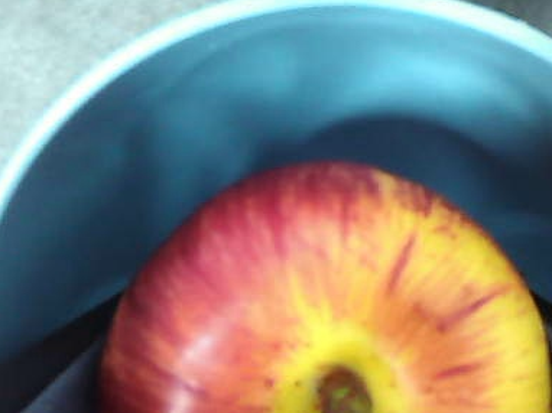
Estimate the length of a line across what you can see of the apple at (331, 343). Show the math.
Actual span ≈ 6.6 cm
Endpoints: (106, 343), (545, 343)
Span in the image = 545 - 106 = 439 px
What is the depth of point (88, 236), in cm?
12.2
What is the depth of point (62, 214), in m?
0.112
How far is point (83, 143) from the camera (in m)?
0.106
